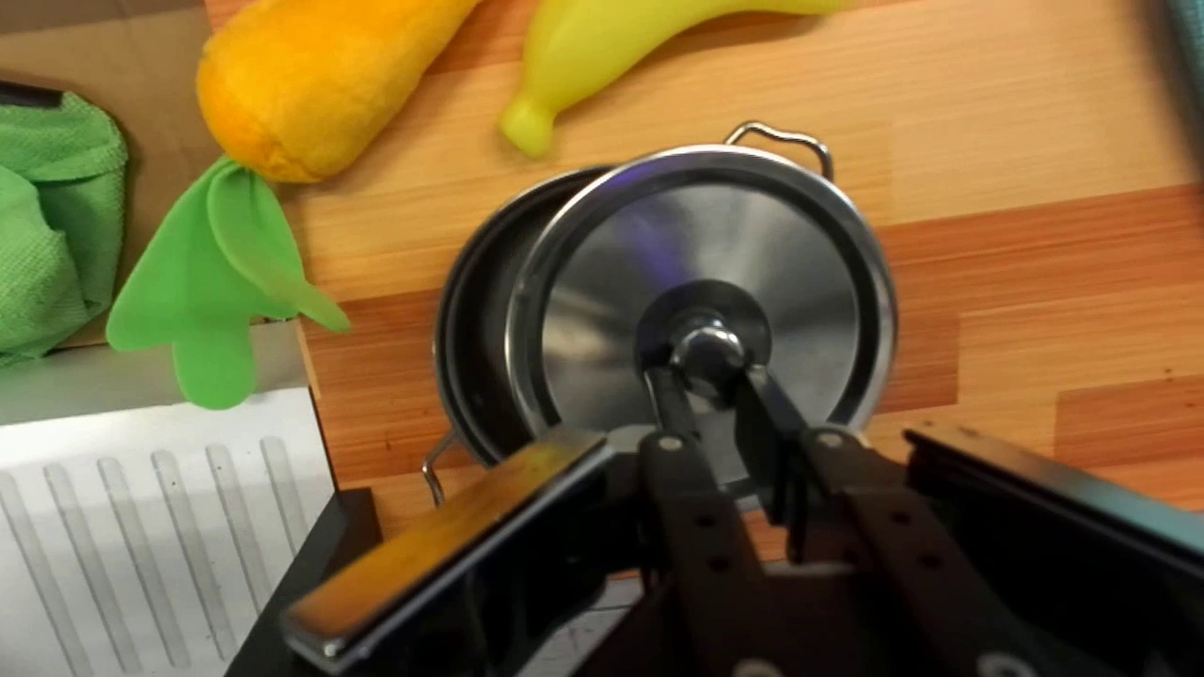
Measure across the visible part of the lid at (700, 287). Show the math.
Physical span ≈ 9.4 cm
Endpoints: (514, 291), (891, 284)
Span in pixels = √((891 − 514)² + (291 − 284)²) = 377 px
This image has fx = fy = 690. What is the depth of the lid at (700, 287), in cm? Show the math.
Distance = focal length × physical span / span in pixels = 690 × 9.4 / 377 = 17.2 cm
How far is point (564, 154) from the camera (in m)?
0.20
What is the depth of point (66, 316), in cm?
28.8
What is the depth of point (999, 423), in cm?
22.5
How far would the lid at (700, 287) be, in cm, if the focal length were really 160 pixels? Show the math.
Distance = focal length × physical span / span in pixels = 160 × 9.4 / 377 = 4.0 cm
